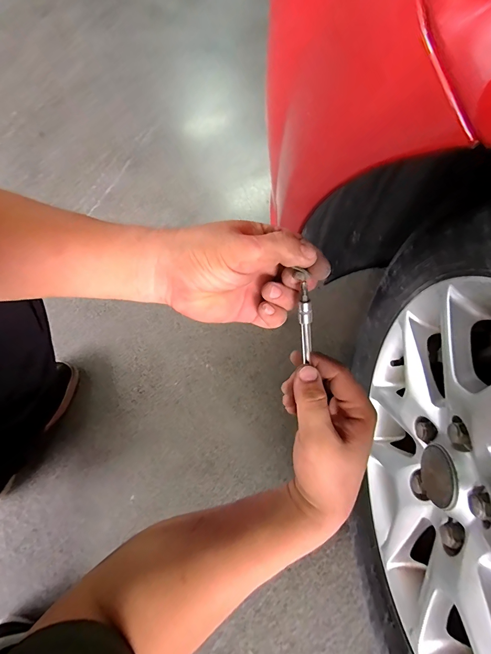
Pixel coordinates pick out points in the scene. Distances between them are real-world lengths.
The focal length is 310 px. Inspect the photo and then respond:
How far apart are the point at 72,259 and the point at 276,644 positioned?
24.97 inches

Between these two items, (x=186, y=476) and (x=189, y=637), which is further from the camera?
(x=186, y=476)

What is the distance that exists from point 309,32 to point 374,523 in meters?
0.67

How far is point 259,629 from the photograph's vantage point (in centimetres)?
50.2

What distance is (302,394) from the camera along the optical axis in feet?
0.88

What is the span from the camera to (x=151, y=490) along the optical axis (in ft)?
1.94

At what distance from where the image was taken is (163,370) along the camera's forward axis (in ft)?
2.22

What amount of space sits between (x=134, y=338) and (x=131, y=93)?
36.02 inches

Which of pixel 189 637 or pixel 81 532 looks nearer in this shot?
pixel 189 637

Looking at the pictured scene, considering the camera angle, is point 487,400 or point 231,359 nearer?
point 487,400

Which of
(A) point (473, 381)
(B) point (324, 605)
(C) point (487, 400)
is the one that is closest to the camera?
(C) point (487, 400)

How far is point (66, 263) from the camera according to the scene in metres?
0.24

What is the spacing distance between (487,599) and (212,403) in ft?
1.57

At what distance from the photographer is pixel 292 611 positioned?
0.51 meters

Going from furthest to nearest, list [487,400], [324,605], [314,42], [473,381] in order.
[324,605]
[314,42]
[473,381]
[487,400]

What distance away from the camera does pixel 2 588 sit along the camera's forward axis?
526 mm

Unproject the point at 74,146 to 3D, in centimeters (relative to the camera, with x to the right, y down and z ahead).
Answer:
(-51.5, -54.5, 94.5)

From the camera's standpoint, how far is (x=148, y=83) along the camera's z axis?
1093 millimetres

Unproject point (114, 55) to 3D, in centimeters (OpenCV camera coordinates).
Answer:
(-48.2, -99.6, 115.0)

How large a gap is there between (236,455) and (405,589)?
0.32 metres

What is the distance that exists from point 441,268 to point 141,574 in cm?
41.9

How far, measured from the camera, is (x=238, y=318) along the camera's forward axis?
0.934 ft

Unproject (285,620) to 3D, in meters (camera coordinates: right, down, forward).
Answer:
(0.064, 0.472, 0.504)
